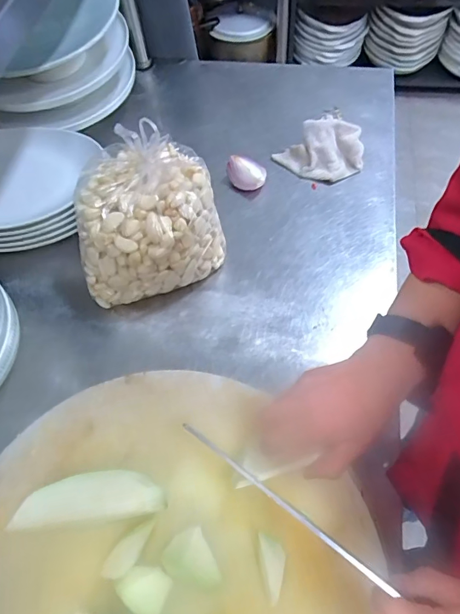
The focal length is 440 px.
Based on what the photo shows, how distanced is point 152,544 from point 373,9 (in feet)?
7.254

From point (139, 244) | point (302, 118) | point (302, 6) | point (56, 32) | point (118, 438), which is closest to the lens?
point (118, 438)

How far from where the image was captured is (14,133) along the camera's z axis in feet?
2.354

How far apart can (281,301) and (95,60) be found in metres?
0.527

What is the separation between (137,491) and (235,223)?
1.479 feet

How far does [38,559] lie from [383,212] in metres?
0.652

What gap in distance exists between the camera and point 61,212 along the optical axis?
65.1cm

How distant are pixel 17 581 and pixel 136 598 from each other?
116 mm

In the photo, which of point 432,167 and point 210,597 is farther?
point 432,167

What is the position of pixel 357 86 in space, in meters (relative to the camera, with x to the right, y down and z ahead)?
(0.252, -0.437, 0.867)

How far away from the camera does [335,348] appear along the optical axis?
0.600 metres

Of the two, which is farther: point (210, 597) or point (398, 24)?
point (398, 24)

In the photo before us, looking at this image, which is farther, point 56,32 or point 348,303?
point 56,32

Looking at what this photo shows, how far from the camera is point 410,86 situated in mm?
2093

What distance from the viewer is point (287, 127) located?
0.835 meters

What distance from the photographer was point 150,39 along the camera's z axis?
91.0 centimetres

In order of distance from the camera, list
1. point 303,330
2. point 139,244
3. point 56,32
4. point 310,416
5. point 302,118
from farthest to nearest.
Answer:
point 302,118 → point 56,32 → point 303,330 → point 139,244 → point 310,416

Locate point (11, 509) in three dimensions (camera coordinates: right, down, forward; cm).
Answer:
(-22.0, 20.4, 44.2)

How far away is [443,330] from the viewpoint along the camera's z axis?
0.367m

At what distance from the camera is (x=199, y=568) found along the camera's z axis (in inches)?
15.92

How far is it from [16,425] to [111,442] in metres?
0.266

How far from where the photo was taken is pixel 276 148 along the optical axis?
0.792 m

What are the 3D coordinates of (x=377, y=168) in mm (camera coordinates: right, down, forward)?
(255, -240, 758)
